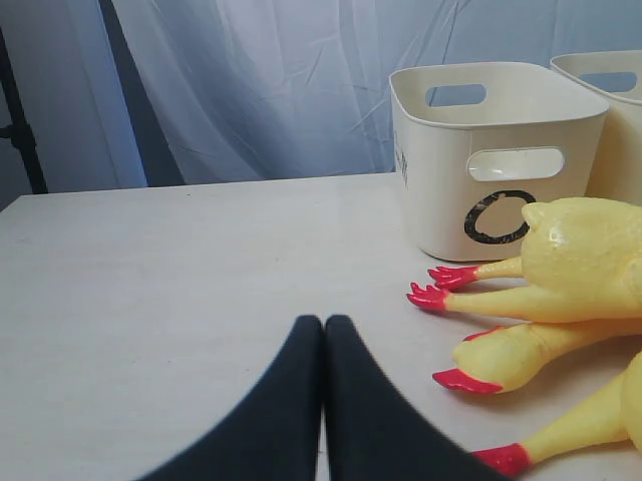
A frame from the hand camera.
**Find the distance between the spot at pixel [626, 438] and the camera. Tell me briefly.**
294 millimeters or so.

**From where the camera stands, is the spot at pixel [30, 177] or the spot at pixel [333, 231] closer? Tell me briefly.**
That would be the spot at pixel [333, 231].

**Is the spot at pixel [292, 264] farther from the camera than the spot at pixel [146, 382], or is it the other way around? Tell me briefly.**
The spot at pixel [292, 264] lies farther out.

